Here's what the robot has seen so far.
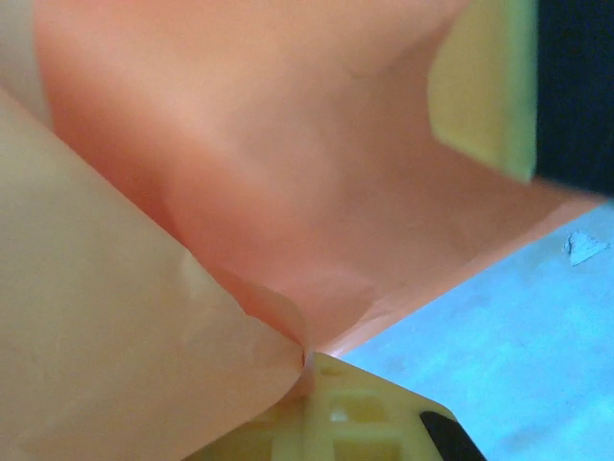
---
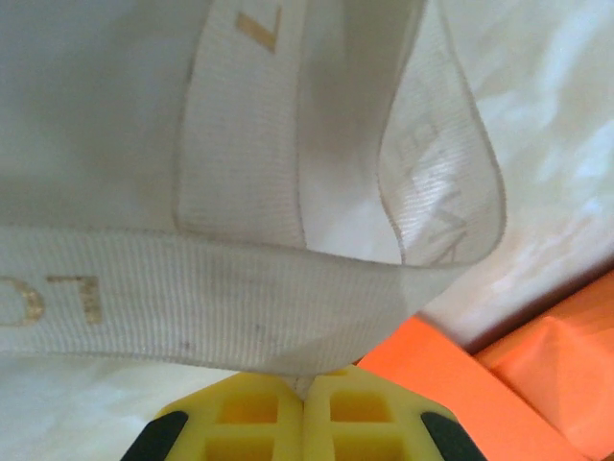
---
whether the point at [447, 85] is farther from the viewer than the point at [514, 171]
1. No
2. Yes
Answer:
1
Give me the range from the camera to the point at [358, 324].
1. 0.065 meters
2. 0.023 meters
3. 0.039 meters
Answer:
1
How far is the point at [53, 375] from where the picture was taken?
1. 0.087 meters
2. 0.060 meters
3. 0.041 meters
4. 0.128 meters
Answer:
1
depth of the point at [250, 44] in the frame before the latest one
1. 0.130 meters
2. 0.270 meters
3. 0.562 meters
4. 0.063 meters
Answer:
1
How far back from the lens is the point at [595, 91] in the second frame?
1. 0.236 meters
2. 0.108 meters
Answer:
2
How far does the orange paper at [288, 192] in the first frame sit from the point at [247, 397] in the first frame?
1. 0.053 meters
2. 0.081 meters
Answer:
2
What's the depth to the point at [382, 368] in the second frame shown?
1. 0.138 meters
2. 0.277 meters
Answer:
1
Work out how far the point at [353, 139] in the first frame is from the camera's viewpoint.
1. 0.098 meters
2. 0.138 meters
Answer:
2
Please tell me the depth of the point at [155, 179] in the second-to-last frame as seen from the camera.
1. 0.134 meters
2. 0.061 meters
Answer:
1
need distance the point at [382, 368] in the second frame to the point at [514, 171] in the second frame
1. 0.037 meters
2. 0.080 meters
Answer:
2
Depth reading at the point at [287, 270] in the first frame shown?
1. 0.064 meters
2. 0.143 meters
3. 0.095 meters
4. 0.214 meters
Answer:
2
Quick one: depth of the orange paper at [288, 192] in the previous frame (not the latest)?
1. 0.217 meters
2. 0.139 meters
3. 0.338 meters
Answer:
2
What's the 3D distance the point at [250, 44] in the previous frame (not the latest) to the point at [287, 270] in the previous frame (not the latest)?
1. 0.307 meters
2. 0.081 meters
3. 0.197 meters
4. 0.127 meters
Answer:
2
